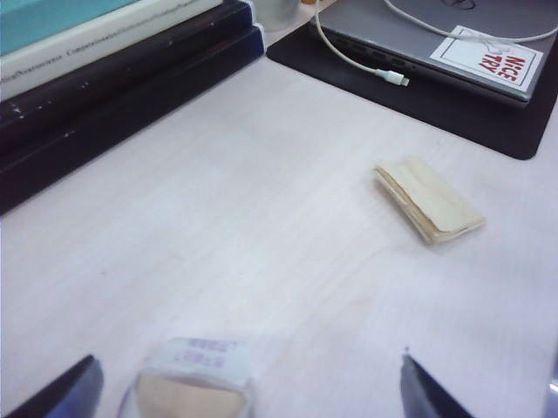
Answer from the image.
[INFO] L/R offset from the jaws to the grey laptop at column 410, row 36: Right 5.2 inches
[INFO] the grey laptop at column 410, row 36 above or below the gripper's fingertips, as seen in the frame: Above
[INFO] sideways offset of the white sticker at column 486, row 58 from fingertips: Right 7.8 inches
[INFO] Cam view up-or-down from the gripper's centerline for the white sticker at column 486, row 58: Up
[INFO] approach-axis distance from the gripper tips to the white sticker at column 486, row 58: 13.6 inches
